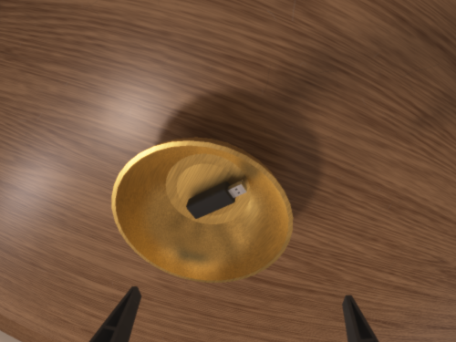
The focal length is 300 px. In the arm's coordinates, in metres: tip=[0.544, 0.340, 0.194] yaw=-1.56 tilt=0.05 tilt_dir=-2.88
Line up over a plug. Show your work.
Plug: at (215, 198)
Spot straight below the gripper: (248, 175)
Error right in the image: about -0.024 m
Error up in the image: about -0.013 m
Image right, in the arm's axes = (cos(yaw), sin(yaw)) = (cos(-1.56), sin(-1.56)) = (0.011, -1.000)
Image up, in the arm's axes = (-sin(yaw), cos(yaw)) = (1.000, 0.011)
Move = error right * image right + error up * image up = -0.024 * (0.011, -1.000) + (-0.013) * (1.000, 0.011) = (-0.013, 0.024) m
Goal = tip + move = (0.544, 0.340) + (-0.013, 0.024) = (0.531, 0.364) m
Length of the move = sqrt((-0.013)^2 + 0.024^2) = 0.027 m
Lined up already (within 0.02 m)? 0.027 >= 0.02, so no
